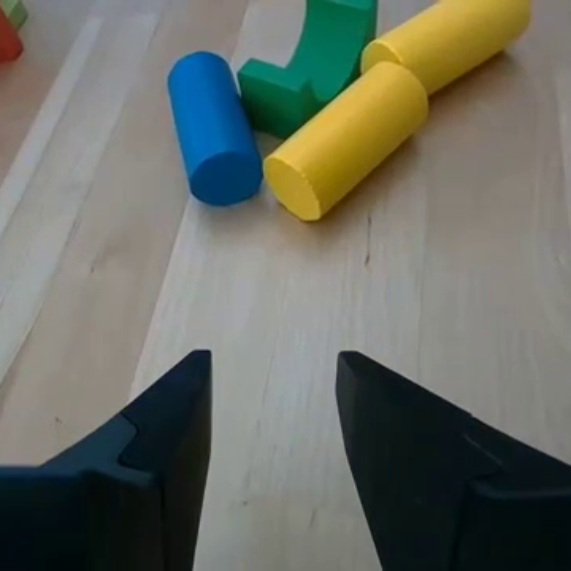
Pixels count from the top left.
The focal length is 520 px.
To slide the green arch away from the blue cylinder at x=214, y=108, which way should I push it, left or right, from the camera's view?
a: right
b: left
a: right
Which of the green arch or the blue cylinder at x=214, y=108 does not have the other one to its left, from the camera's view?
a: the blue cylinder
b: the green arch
a: the blue cylinder
